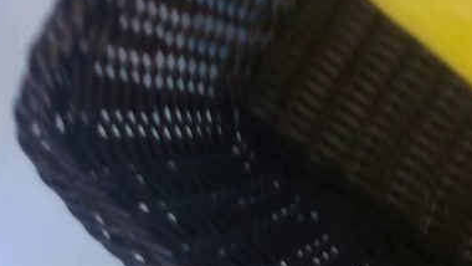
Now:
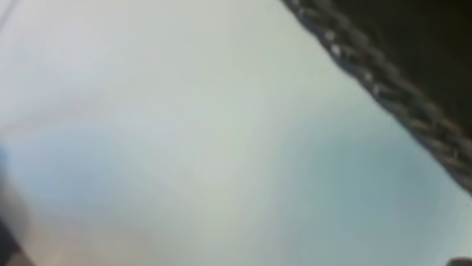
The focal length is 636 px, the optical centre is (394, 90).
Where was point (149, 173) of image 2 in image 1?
out of view
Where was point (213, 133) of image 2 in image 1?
out of view
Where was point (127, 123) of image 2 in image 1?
out of view
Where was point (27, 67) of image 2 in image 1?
out of view
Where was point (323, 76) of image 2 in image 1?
out of view
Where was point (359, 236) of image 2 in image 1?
out of view
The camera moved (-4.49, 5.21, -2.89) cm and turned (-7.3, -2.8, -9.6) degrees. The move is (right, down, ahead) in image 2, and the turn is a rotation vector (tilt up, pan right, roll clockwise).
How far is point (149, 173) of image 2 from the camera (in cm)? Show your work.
Same point in image 1: out of view, so can't triangulate
Estimated depth ≈ 36.7 cm
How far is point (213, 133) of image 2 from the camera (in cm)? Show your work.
Same point in image 1: out of view, so can't triangulate
Estimated depth ≈ 35.6 cm
